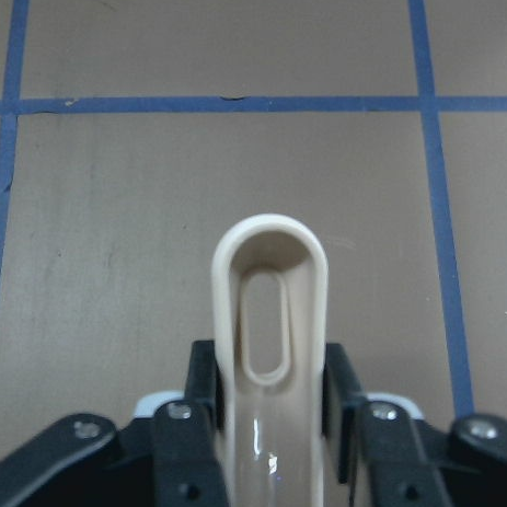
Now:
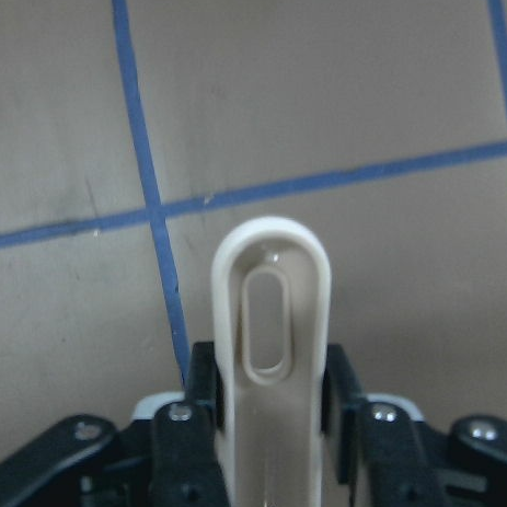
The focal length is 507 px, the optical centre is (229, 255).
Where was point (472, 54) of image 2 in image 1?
[386, 9]
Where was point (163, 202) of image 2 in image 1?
[22, 97]
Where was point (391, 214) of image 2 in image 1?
[272, 149]
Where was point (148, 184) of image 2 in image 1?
[11, 77]
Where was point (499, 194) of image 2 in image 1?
[400, 148]
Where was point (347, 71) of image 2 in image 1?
[250, 5]
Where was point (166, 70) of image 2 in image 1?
out of view
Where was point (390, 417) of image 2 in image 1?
on the gripper
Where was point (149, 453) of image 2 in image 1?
on the gripper
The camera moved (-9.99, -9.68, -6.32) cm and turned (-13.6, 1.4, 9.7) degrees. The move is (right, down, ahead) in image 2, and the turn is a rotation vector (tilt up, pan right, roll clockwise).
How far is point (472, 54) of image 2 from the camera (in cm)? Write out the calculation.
Match in image 1: (386, 9)
Lens distortion: small
Without the rotation = (386, 9) rotated by (13.6, -1.4, -9.7) degrees = (336, -187)
Parallax in y = -187 - 54 = -241 px
Pixels from centre = -187 - 255 = -442 px
Depth = (focal length * move down - pixels from centre * move ahead) / parallax = (507 * (-9.68) - (-442) * (-6.32)) / (-241) = (-4907.76 - 2793.44) / (-241) = -7701.2 / (-241) = 32.0 cm
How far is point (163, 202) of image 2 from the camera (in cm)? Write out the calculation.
Match in image 1: (22, 97)
Lens distortion: small
Without the rotation = (22, 97) rotated by (13.6, -1.4, -9.7) degrees = (-52, -6)
Parallax in x = -52 - 163 = -215 px
Pixels from centre = -52 - 229 = -281 px
Depth = (focal length * move right - pixels from centre * move ahead) / parallax = (507 * (-9.99) - (-281) * (-6.32)) / (-215) = (-5064.93 - 1775.92) / (-215) = -6840.85 / (-215) = 31.8 cm
